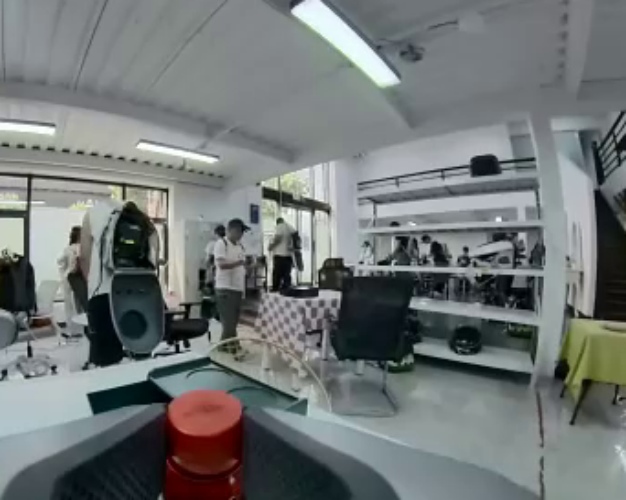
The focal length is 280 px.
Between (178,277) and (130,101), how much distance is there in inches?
114.91

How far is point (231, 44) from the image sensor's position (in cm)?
201.1

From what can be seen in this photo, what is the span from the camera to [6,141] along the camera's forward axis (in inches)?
88.25

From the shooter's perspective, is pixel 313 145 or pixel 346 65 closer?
pixel 346 65

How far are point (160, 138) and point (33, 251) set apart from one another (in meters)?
2.83

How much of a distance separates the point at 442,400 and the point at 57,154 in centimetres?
569.0

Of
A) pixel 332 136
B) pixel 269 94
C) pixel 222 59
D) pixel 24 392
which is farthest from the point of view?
pixel 332 136

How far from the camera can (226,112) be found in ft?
10.16

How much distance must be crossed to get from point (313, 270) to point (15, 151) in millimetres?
5838

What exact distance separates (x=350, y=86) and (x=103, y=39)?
92.20 inches

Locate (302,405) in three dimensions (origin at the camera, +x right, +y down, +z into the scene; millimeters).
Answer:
(-3, 211, 354)

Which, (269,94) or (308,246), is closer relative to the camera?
(269,94)

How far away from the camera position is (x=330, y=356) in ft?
9.86

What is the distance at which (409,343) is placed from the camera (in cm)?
273.3

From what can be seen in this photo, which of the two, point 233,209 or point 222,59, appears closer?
point 222,59

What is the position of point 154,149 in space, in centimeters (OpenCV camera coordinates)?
(-183.8, -130.2, 292.5)

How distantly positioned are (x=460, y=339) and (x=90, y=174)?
5712 millimetres

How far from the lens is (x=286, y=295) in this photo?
236.0 centimetres

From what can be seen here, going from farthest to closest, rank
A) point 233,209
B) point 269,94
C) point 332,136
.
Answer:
point 233,209
point 332,136
point 269,94

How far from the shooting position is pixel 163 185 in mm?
4639

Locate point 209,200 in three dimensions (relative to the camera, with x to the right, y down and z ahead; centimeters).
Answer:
(-189.7, -97.7, 497.1)

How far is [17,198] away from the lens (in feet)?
8.83

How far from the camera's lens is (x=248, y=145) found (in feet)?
12.29
